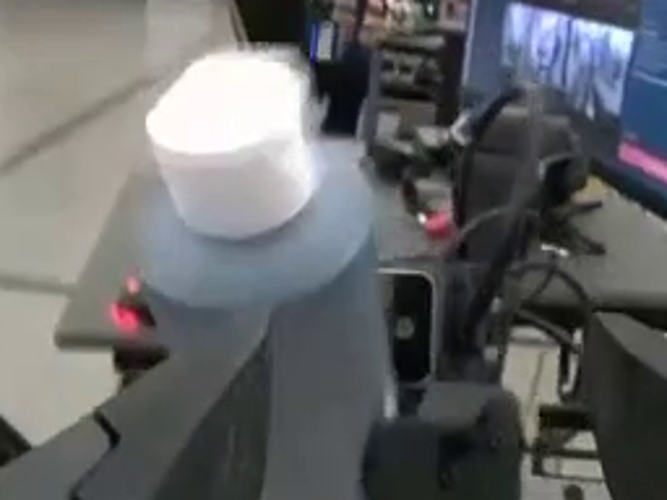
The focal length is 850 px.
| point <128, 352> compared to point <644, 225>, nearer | Point <128, 352>. |
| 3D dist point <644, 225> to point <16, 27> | 4690 millimeters. |
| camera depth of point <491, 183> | 482 millimeters. |
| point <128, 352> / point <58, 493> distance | 867 millimeters. |
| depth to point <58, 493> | 62 millimeters. |
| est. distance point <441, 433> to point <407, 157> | 1071 millimeters. |
